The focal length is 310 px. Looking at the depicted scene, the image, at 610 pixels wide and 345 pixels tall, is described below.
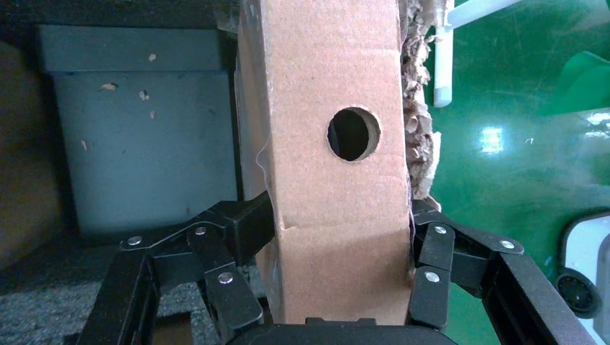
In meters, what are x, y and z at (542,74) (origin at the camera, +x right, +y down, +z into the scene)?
(0.868, -0.376, 1.146)

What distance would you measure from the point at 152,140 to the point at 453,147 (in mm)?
1044

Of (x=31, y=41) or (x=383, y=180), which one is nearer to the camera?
(x=383, y=180)

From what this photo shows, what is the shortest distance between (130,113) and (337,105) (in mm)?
258

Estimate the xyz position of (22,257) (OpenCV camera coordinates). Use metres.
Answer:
(-0.260, 0.075, 0.285)

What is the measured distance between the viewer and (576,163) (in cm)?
128.5

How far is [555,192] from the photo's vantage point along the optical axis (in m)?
1.28

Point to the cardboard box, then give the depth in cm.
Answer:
(334, 179), 11.3 cm

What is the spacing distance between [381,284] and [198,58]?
270mm

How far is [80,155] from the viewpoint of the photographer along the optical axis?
29.1cm

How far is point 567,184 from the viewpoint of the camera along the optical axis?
51.00 inches

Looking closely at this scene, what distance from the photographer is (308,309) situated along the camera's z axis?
0.12 metres

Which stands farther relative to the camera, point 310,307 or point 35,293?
point 35,293

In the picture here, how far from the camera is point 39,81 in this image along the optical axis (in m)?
0.27

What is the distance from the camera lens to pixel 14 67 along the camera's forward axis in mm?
261

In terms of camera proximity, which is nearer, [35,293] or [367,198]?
[367,198]

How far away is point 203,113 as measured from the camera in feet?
1.02

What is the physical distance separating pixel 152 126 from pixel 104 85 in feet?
0.17
